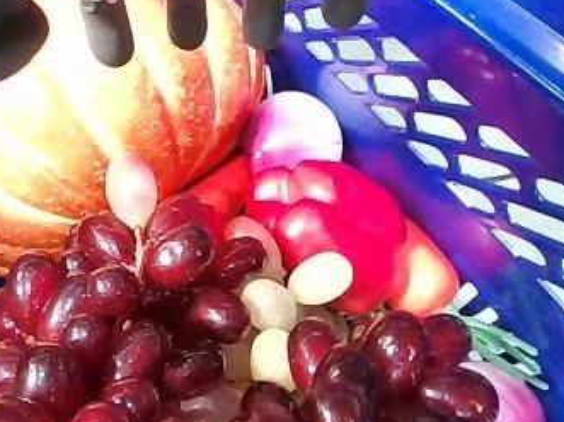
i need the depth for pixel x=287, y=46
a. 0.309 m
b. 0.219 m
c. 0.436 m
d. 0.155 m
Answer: a. 0.309 m
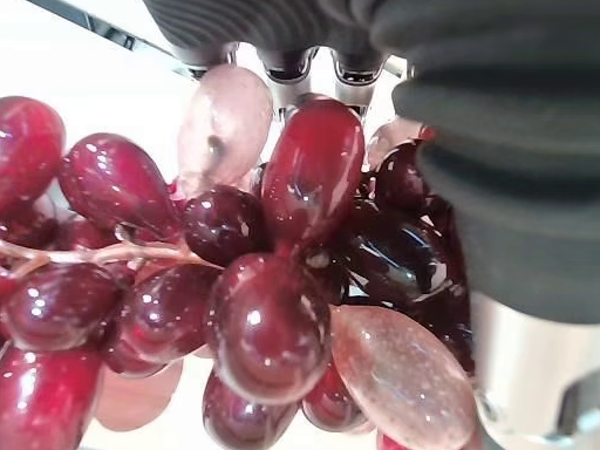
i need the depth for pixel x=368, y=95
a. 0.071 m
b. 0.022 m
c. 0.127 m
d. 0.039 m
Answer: c. 0.127 m
